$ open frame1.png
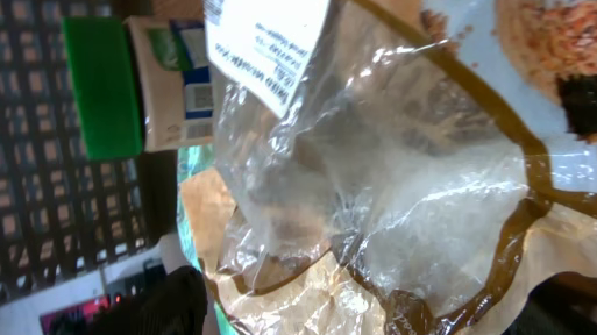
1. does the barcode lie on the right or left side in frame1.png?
left
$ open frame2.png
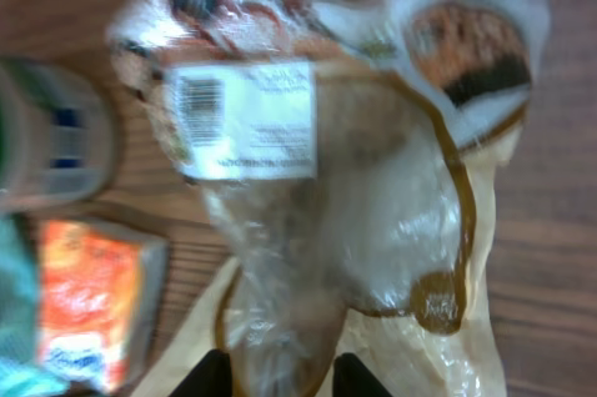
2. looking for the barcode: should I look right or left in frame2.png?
left
